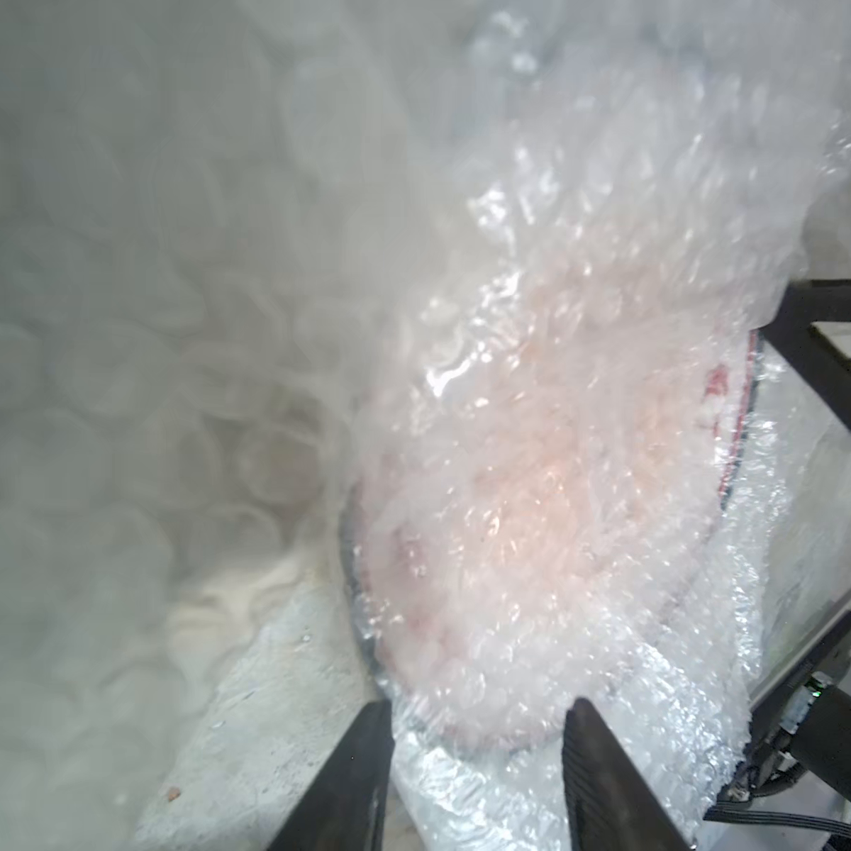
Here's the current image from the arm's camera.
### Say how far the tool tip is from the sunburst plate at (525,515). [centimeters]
5.0 cm

